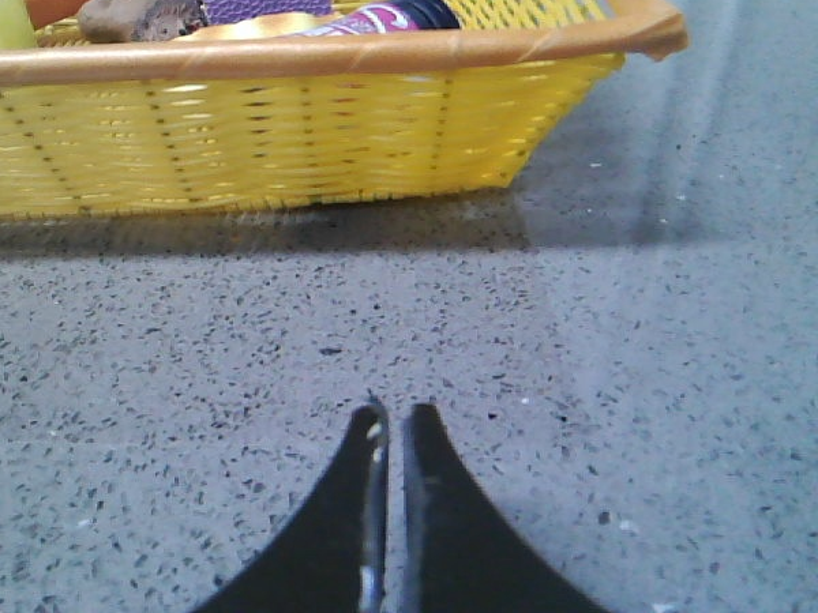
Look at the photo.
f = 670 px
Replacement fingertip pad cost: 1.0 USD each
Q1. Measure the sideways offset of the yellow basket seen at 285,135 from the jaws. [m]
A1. 0.030 m to the left

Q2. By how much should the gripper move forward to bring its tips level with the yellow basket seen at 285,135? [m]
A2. About 0.104 m

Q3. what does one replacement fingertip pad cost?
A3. A replacement fingertip pad costs 1.0 USD.

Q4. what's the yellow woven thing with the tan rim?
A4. It's a basket with several items in it.

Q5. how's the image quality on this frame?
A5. It's a bit soft and grainy, with the gripper tips blurry.

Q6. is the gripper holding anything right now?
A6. No, it's empty.

